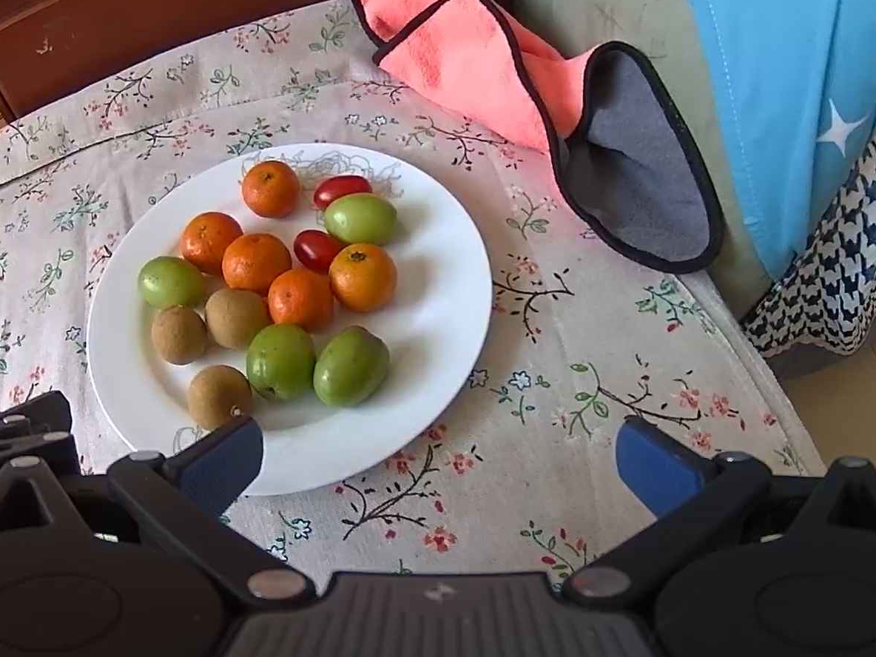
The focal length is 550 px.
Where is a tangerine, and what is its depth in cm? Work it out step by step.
Location: (254, 260)
Endpoints: (231, 287), (277, 237)
Apparent size = √((277 - 231)² + (287 - 237)²) = 68 px
Physical size ≈ 3.3 cm
Depth = focal length · physical size / apparent size = 550 · 3.3 / 68 = 26.7 cm
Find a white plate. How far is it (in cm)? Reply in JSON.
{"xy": [435, 320], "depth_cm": 25.8}
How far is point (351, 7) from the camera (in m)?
0.386
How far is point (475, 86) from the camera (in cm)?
34.8
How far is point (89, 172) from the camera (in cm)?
35.1
